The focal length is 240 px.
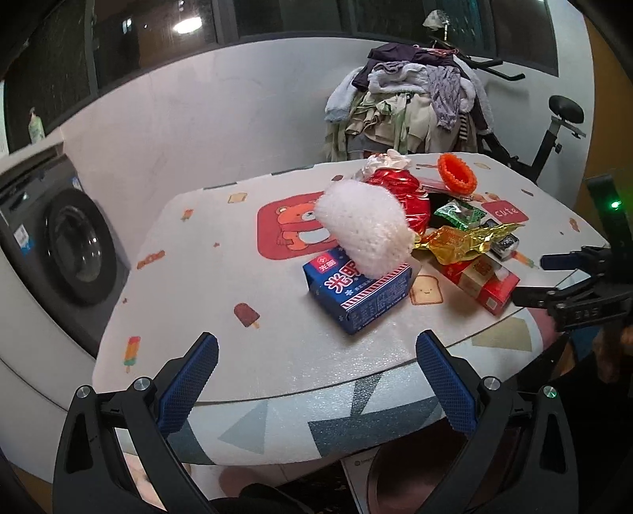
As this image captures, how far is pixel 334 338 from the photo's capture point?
0.229m

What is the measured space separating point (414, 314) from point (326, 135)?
3.757 ft

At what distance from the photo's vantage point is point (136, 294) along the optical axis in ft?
0.988

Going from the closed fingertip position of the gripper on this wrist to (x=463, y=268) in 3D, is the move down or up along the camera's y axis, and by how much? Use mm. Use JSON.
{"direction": "up", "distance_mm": 28}

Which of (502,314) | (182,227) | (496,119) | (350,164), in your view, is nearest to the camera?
(502,314)

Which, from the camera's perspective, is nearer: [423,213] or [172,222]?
[423,213]

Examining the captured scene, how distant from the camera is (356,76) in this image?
844 millimetres

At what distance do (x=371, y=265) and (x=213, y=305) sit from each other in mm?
191

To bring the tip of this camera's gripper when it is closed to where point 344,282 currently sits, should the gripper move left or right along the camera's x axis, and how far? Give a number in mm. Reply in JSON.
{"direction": "right", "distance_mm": 28}

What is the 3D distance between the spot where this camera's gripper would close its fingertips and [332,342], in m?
0.106

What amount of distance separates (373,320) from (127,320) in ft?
1.070

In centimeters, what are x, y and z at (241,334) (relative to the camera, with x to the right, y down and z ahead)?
(-7.8, 7.6, 24.2)

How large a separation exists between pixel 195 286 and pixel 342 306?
20.8 centimetres

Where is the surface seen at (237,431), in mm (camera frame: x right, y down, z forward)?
(-68, 147, 168)

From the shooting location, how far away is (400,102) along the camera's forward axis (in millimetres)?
743

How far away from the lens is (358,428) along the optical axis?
0.541 ft

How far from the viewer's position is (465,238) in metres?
0.228

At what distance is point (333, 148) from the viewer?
3.692ft

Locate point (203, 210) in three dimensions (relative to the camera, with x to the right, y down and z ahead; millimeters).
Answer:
(-232, -109, 467)

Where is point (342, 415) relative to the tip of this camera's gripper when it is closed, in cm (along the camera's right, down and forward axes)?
(2.4, 9.2, 4.3)

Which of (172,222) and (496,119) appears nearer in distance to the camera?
(172,222)

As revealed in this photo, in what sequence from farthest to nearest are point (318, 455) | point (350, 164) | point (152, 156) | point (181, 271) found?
1. point (152, 156)
2. point (350, 164)
3. point (181, 271)
4. point (318, 455)

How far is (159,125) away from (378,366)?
3.881 feet

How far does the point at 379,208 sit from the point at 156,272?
13.40 inches

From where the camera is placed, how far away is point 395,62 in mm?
724

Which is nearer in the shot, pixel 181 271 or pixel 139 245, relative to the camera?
pixel 181 271

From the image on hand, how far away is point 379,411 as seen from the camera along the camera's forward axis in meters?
0.172
